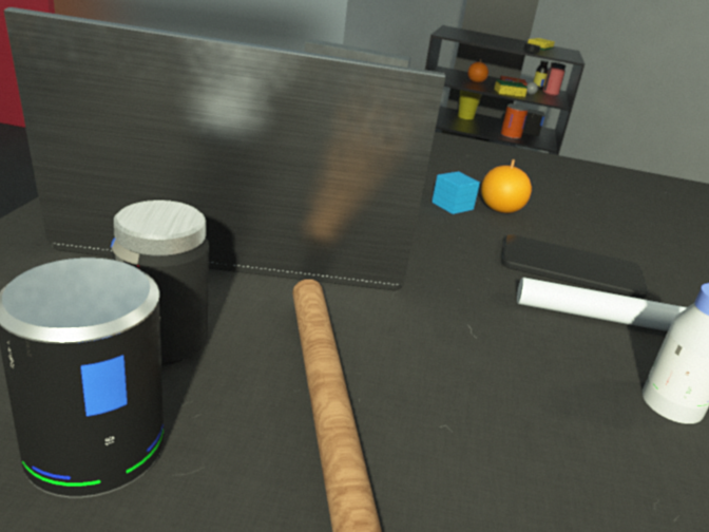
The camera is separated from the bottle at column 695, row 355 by 16.8 inches.
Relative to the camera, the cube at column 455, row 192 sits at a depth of 28.8 inches.
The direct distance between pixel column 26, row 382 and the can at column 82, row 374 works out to 1.1 inches.
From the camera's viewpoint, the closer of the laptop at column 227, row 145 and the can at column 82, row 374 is the can.
